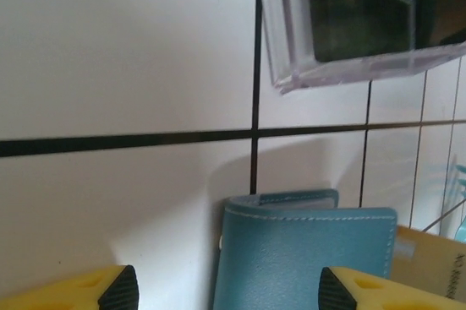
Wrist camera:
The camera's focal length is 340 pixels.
1. Would the holder near (293, 276) require a move to the left to line up with the stationary gripper?
(1) Yes
(2) No
(1)
2. Would a 0.8 cm advance of the gripper leave its fingertips short of the spot where they're even with the holder near (293, 276)?
(1) Yes
(2) No
(1)
